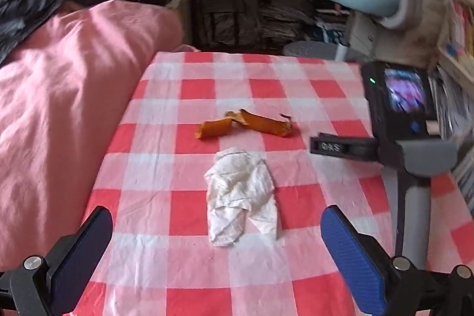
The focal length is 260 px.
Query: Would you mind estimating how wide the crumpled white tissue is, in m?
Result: 0.073 m.
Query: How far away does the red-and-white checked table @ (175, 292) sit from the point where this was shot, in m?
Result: 0.195 m.
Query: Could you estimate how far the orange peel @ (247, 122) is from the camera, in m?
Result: 0.337 m.
